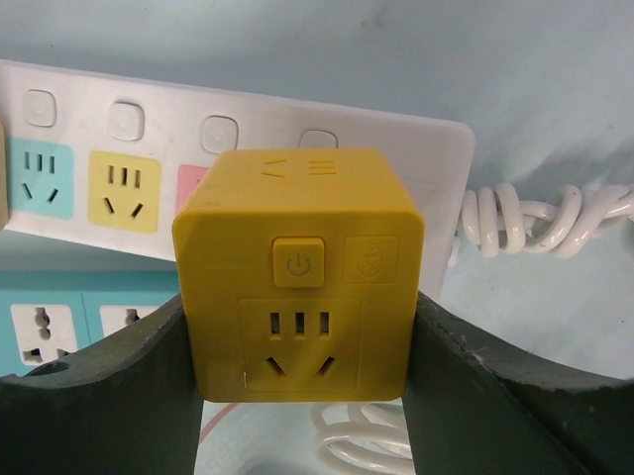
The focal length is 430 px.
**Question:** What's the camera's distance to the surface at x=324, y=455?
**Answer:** Roughly 194 mm.

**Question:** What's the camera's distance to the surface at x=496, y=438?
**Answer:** Roughly 67 mm.

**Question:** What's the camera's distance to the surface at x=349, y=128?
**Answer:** Roughly 171 mm.

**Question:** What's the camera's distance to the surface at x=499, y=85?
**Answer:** Roughly 188 mm.

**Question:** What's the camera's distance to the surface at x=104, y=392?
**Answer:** Roughly 64 mm.

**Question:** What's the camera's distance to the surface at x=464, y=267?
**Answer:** Roughly 208 mm.

